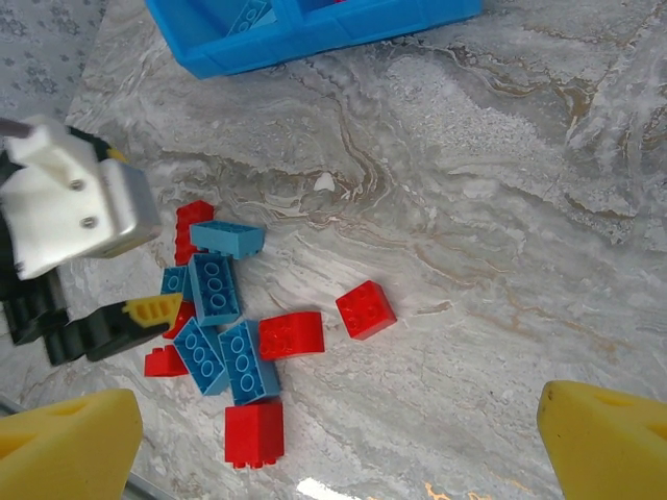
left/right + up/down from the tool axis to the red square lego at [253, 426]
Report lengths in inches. left 2.3, then down 6.6
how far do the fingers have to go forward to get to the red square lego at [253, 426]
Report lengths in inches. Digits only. 5.6
